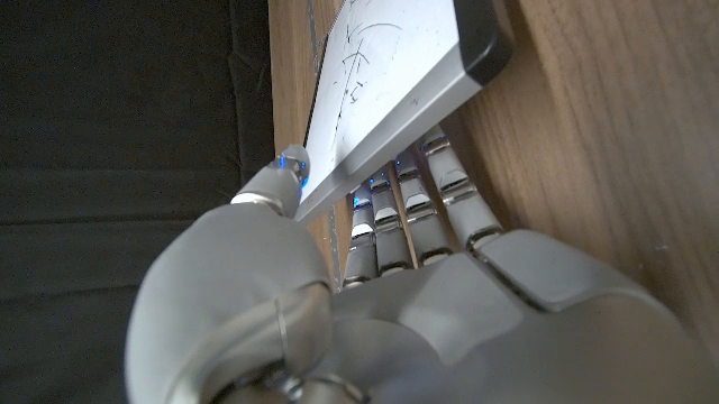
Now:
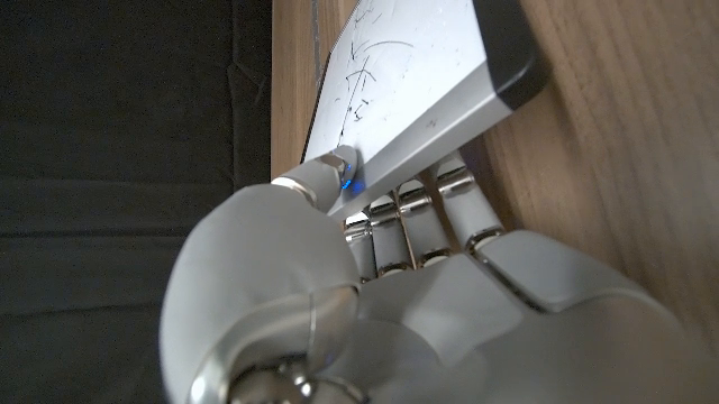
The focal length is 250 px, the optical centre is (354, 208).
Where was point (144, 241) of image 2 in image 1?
[157, 225]
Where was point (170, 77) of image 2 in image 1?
[173, 69]
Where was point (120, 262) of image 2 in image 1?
[136, 244]
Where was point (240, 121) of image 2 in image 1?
[243, 109]
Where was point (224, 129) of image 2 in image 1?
[227, 117]
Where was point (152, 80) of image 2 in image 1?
[156, 72]
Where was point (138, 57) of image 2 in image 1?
[142, 51]
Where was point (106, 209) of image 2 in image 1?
[120, 195]
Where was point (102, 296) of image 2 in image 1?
[121, 276]
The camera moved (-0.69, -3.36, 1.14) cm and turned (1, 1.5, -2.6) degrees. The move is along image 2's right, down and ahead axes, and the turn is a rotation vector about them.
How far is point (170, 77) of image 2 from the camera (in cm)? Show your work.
Match in image 1: (173, 69)
Lens distortion: small, but non-square pixels can throw off triangulation
Depth: about 53.7 cm
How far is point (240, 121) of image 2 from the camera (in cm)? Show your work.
Match in image 1: (243, 109)
Lens distortion: small, but non-square pixels can throw off triangulation
Depth: about 59.8 cm
